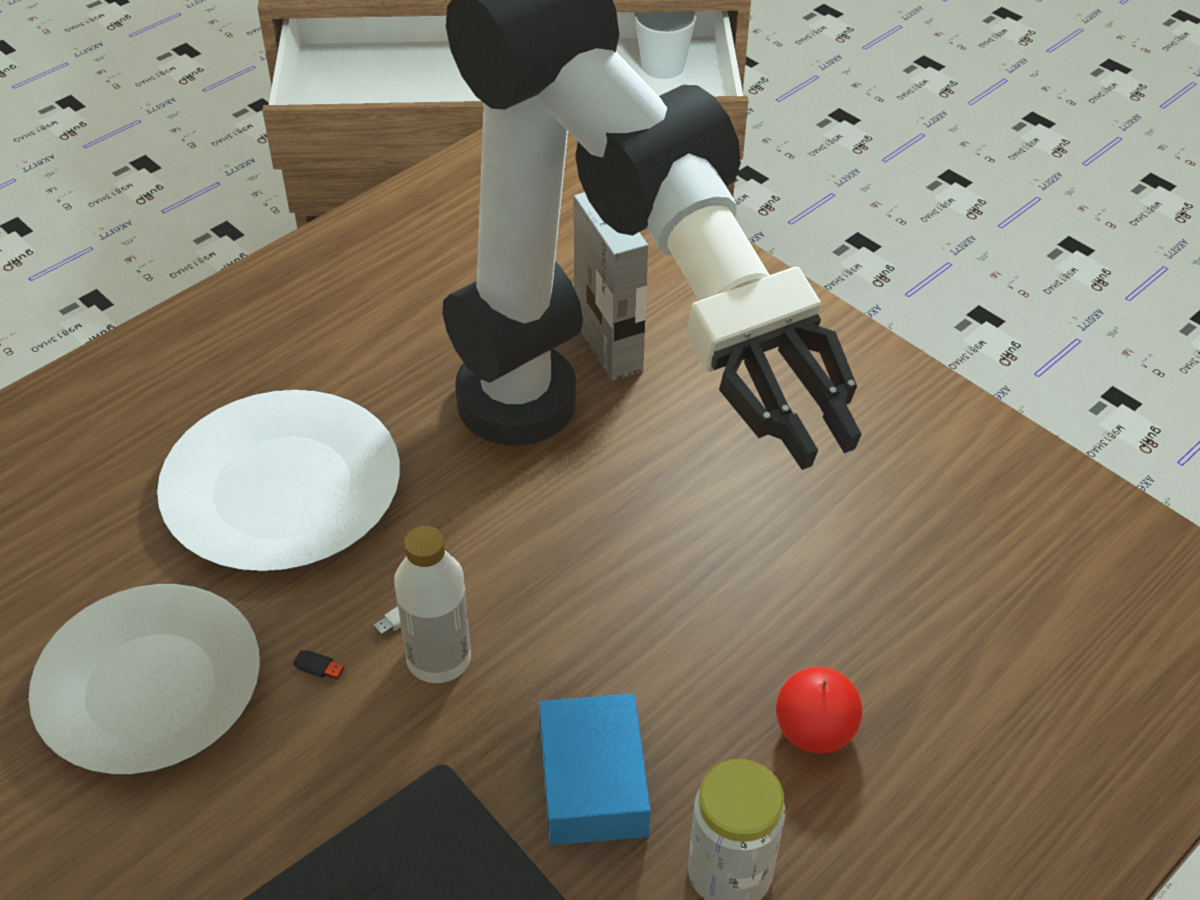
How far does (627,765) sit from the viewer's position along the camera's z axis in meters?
1.149

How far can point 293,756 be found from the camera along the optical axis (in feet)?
3.933

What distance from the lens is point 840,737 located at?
1.169 m

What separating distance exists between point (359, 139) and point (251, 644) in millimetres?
1011

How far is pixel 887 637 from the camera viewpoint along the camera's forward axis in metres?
1.280

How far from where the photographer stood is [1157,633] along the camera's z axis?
4.215 ft

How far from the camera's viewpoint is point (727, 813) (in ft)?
3.406

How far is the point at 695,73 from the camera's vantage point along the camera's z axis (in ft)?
7.416

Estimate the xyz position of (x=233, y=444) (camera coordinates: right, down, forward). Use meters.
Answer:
(-0.343, -0.005, 1.413)

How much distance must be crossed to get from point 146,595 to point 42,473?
20.3 centimetres

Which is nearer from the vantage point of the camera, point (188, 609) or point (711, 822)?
point (711, 822)

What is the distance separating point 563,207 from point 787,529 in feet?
1.645

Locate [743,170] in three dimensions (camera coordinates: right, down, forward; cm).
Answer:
(27.7, -53.9, 291.7)

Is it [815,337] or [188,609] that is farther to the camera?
[188,609]

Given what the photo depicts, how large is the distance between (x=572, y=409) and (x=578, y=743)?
1.257ft

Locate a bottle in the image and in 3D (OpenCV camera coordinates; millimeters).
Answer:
(432,608), at (-130, 123, 1170)

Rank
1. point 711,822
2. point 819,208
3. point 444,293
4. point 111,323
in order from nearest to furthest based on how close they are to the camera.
1. point 711,822
2. point 444,293
3. point 111,323
4. point 819,208

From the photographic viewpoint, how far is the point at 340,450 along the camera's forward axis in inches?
55.59

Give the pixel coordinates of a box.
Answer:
(610, 290)
